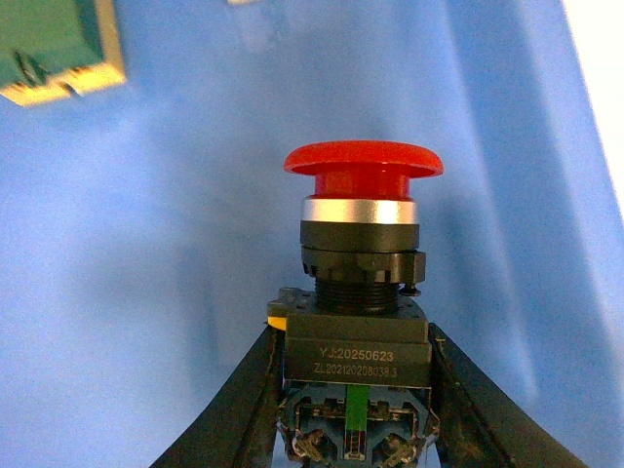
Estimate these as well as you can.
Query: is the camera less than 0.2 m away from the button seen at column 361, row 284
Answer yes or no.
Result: Yes
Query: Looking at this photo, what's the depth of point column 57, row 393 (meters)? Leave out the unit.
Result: 0.143
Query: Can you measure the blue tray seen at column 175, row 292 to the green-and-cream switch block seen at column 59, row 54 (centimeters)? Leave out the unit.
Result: 8.6
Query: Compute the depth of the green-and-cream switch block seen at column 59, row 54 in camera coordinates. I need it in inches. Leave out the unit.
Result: 4.9
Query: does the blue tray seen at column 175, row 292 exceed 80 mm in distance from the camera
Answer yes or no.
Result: Yes
